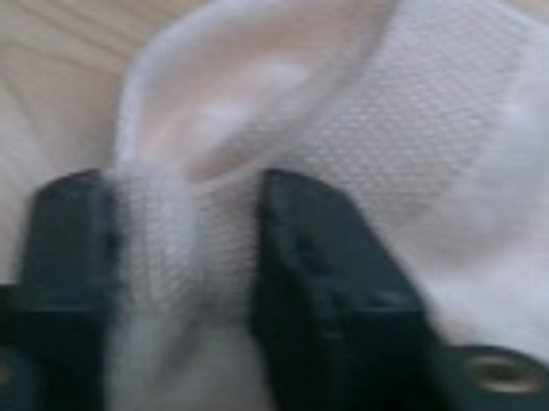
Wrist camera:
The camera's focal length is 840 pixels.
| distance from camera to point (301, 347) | 0.077 metres |
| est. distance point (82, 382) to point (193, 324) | 0.023 metres |
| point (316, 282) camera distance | 0.075 metres |
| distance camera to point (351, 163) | 0.094 metres |
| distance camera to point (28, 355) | 0.067 metres |
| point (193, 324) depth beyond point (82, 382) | 0.021 metres |
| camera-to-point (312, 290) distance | 0.075 metres |
